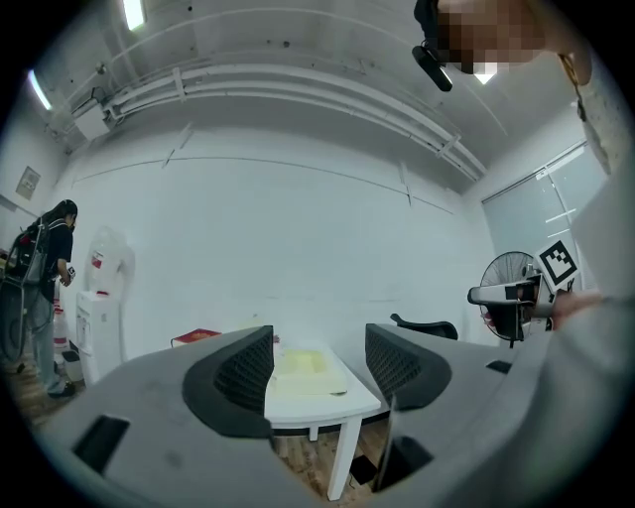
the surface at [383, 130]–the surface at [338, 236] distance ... 1696 mm
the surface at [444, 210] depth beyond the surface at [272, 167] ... 447 mm
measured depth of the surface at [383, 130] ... 1549 mm
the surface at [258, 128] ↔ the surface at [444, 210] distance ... 2360 mm
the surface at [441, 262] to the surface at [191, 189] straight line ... 2379 mm
